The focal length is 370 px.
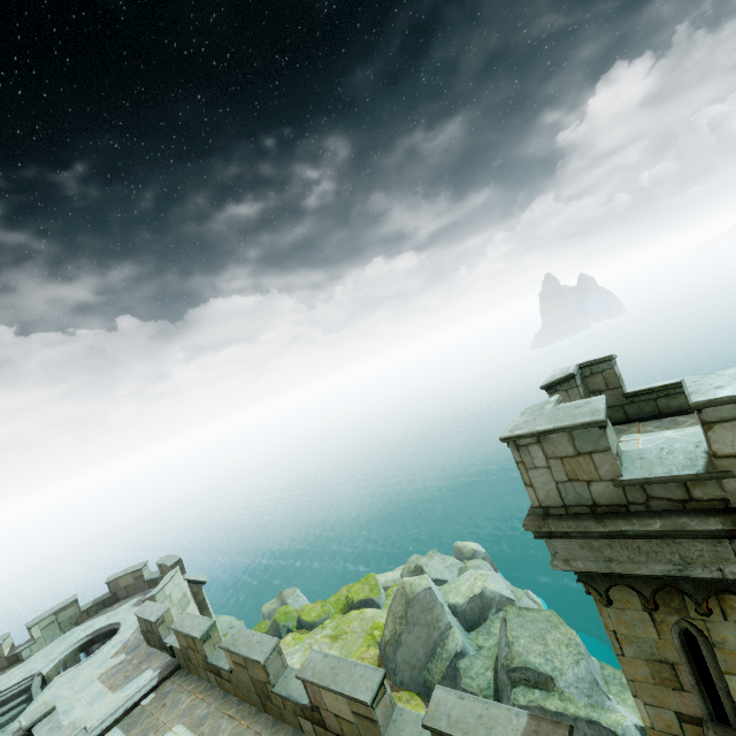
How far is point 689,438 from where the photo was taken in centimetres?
580

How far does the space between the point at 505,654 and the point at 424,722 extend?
15.2 metres

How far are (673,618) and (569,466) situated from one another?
235 cm

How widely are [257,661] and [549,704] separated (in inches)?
557

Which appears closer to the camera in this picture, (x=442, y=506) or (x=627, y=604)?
(x=627, y=604)

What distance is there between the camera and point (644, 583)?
190 inches

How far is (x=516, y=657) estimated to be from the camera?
17641 mm

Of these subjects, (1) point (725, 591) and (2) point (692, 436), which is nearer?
(1) point (725, 591)

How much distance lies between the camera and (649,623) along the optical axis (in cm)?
497

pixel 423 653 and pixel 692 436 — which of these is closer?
pixel 692 436

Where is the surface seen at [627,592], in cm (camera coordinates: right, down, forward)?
(355, 308, 504)

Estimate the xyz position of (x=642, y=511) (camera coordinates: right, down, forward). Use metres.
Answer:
(3.35, 1.75, 4.49)

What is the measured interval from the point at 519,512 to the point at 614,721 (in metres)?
43.9

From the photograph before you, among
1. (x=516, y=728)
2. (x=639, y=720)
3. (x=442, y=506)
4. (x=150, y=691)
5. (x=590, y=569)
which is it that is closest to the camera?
(x=590, y=569)

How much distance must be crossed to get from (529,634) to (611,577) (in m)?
17.8

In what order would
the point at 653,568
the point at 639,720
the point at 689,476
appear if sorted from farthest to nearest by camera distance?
the point at 639,720 → the point at 653,568 → the point at 689,476

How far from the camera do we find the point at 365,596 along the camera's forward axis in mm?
28938

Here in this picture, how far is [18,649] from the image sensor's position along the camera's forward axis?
19016 mm

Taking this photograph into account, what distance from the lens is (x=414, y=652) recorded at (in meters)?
21.4

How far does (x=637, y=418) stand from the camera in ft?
23.5

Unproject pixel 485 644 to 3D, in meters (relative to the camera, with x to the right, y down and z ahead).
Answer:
(7.00, 16.42, 21.84)

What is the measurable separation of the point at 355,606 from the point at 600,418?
3013 cm

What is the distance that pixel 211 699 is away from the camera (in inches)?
453
